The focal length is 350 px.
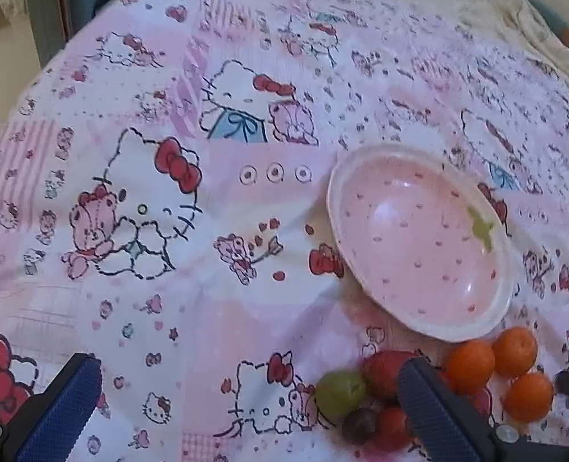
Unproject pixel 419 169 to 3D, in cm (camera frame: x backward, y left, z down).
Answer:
(-33.8, -14.0, -6.4)

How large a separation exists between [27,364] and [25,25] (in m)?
0.664

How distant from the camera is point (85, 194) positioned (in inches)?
9.00

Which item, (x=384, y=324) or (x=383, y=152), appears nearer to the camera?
(x=384, y=324)

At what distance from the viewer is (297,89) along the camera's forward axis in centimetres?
35.6

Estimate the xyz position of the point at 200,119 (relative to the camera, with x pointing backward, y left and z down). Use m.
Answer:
(-0.291, 0.072, -0.099)

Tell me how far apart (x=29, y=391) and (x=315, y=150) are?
285 mm

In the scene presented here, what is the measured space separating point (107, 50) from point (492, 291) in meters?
0.434

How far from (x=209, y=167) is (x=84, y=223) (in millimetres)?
108

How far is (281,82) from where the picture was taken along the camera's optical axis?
359mm

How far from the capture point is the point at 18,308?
16.5 cm

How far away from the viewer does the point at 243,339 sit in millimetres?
200

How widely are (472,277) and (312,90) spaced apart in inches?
10.01

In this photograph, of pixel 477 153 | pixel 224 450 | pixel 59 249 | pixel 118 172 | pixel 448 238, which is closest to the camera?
pixel 224 450

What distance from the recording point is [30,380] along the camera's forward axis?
143 mm

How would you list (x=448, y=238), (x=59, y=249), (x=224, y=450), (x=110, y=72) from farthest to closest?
(x=448, y=238), (x=110, y=72), (x=59, y=249), (x=224, y=450)

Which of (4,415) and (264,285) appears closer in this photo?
(4,415)

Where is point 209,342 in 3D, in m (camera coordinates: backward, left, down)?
(-0.196, 0.044, 0.066)

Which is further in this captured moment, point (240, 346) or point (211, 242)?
point (211, 242)

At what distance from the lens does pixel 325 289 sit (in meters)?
0.236

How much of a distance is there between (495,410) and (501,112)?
0.454 meters

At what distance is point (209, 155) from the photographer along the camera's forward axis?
27.9cm

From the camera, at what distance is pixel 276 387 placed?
200 millimetres
